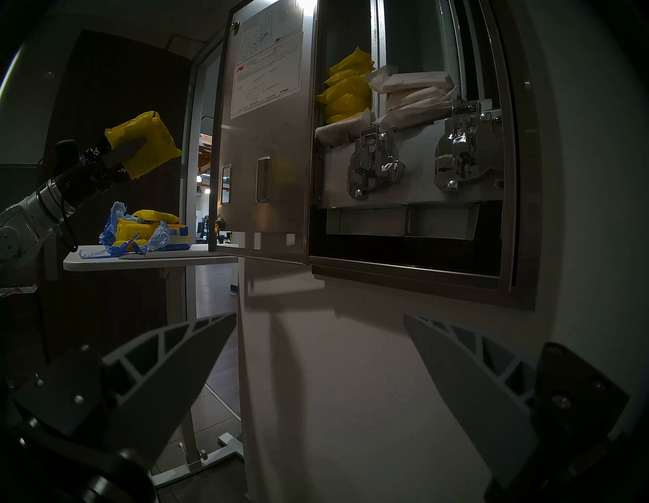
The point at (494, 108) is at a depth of 239 millimeters.
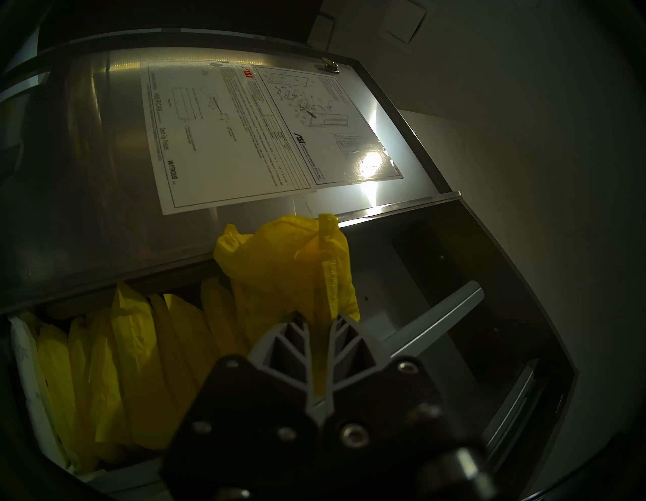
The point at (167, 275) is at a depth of 140 millimeters.
